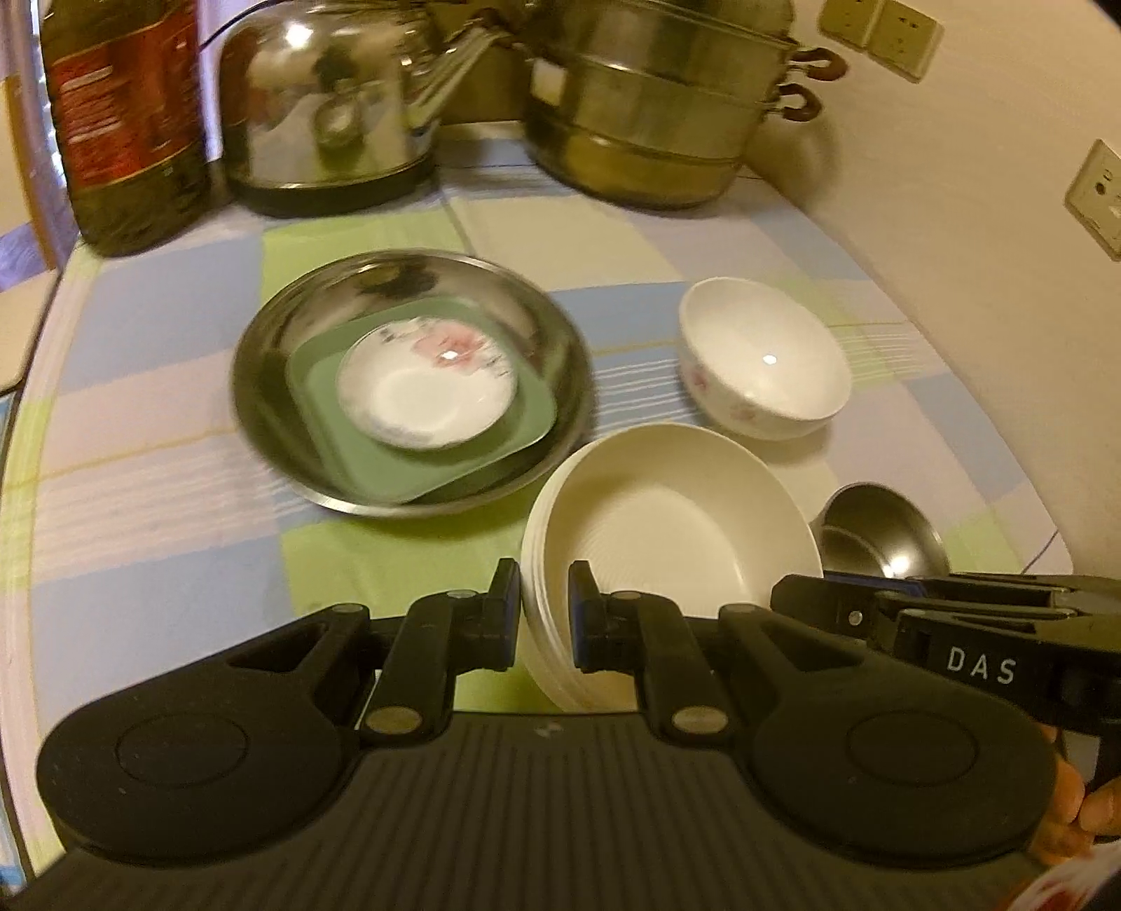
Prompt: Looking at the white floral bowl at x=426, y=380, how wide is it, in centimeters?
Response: 10.6 centimeters.

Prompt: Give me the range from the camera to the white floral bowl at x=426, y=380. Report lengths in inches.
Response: 12.5 inches.

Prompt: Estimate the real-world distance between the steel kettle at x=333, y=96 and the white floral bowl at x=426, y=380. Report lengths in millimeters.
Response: 268 millimeters.

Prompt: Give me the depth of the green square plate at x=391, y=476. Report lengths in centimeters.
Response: 27.5 centimeters.

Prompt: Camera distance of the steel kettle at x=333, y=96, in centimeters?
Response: 33.4 centimeters.

